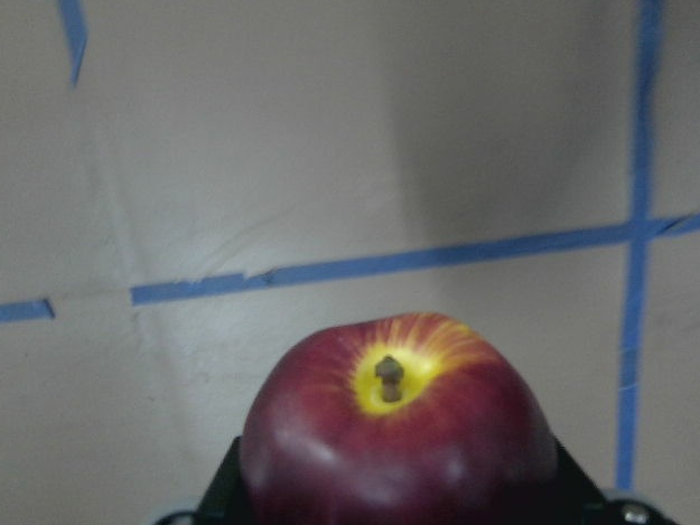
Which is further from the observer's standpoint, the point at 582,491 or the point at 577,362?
the point at 577,362

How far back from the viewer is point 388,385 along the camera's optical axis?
14.0 cm

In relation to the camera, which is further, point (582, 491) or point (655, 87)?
point (655, 87)

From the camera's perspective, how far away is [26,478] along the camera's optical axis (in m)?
0.301

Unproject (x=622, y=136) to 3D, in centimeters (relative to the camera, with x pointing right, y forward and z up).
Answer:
(12.2, 23.2, 5.7)

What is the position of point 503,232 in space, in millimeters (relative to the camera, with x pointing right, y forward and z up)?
(73, 247, 14)

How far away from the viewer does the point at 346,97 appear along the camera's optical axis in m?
0.231

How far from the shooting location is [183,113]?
235 millimetres

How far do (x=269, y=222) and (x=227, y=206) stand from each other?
0.021 meters

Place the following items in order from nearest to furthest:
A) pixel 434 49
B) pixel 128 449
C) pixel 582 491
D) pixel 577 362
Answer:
pixel 582 491 → pixel 434 49 → pixel 577 362 → pixel 128 449

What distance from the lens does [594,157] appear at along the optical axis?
9.28 inches

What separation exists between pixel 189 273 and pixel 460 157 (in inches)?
5.59

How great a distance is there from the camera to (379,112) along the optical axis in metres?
0.232

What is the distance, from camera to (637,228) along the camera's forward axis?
24.5 centimetres

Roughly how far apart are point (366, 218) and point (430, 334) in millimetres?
105

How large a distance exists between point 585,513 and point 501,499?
0.018m

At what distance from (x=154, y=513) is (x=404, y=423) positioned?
244 mm

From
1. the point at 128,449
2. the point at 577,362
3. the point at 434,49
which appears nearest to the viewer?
the point at 434,49

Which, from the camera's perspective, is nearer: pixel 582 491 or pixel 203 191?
pixel 582 491

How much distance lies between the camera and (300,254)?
0.254 meters

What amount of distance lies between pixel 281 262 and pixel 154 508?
0.172 meters

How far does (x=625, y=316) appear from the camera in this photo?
259 millimetres

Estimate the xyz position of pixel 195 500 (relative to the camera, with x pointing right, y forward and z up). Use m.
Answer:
(-0.089, 0.301, -0.138)
